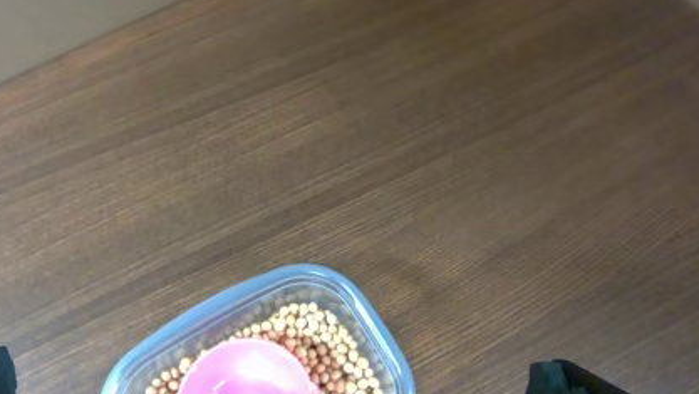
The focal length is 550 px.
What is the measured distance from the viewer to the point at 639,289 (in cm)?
39.6

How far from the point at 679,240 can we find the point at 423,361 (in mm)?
204

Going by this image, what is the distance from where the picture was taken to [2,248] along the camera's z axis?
0.378m

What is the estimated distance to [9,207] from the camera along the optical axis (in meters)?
0.392

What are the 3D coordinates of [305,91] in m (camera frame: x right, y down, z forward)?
(-0.038, -0.088, 0.451)

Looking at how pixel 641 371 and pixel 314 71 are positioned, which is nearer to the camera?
pixel 641 371

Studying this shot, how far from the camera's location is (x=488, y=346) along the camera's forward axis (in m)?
0.373

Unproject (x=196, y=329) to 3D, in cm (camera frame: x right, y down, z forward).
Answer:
(-8.6, 7.5, 29.9)

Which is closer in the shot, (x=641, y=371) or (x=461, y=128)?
(x=641, y=371)

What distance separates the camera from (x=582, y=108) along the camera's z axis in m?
0.457

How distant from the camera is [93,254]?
38.1 centimetres

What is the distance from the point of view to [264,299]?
314 millimetres

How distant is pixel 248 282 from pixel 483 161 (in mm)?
216

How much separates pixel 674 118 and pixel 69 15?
0.498 metres

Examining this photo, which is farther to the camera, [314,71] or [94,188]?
[314,71]

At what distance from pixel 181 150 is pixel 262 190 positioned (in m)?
0.075

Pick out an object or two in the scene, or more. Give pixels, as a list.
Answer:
- clear plastic tub (124, 389)

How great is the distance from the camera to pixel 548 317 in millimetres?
384
